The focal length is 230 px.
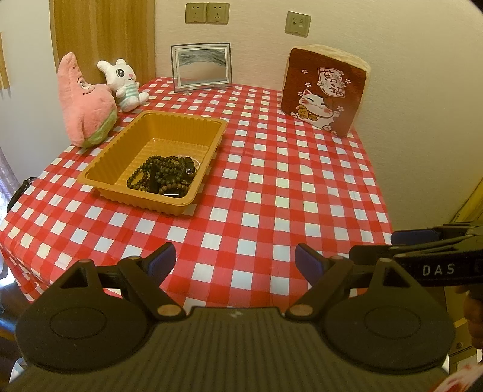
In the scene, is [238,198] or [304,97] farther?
[304,97]

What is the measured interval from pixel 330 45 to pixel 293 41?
143mm

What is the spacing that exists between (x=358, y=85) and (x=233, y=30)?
0.505 meters

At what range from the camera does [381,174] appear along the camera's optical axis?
957mm

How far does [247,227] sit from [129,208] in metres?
0.207

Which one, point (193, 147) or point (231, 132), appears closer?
point (193, 147)

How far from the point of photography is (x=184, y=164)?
38.4 centimetres

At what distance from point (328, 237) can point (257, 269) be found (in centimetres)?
14.1

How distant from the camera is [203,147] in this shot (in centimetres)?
51.2

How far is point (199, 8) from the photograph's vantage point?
63.5 cm

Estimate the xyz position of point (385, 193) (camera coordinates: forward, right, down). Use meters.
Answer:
(1.031, 0.814, 0.015)

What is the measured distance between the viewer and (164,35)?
0.725m

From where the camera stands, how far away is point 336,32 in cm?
60.6

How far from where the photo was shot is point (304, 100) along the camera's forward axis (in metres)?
0.611

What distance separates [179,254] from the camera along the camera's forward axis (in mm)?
312

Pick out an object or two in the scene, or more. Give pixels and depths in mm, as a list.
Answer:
- pink plush toy (85, 103): 399 mm
- orange tray (120, 151): 414 mm

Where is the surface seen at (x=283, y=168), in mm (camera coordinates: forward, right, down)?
(482, 106, -50)
